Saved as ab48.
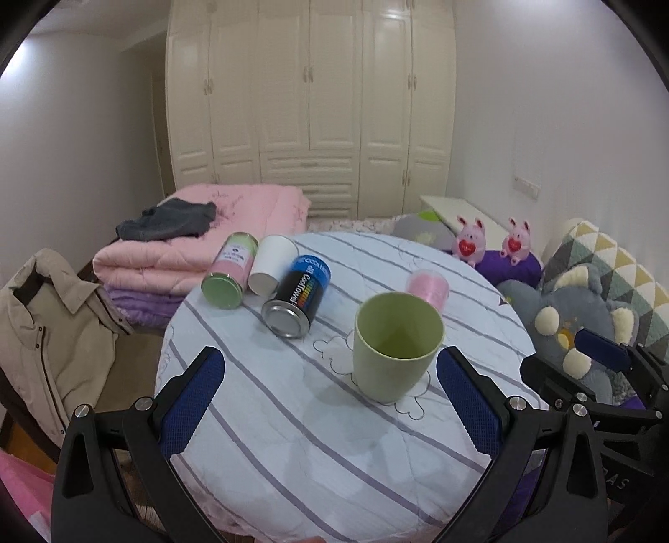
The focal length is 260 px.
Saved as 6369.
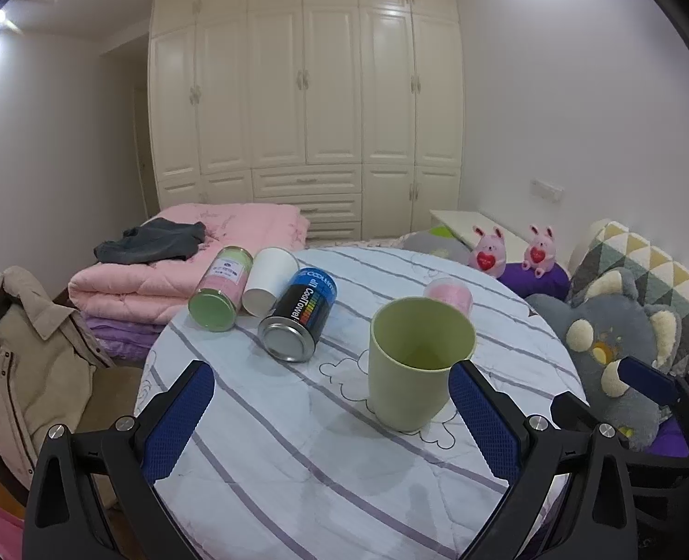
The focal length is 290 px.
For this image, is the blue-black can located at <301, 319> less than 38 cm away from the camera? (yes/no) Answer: yes
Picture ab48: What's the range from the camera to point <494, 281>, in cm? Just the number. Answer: 74.6
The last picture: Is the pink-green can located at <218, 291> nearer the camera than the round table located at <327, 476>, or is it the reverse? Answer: round table
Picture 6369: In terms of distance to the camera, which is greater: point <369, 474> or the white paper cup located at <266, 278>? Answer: white paper cup located at <266, 278>
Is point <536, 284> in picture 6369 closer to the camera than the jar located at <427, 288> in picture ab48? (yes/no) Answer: no
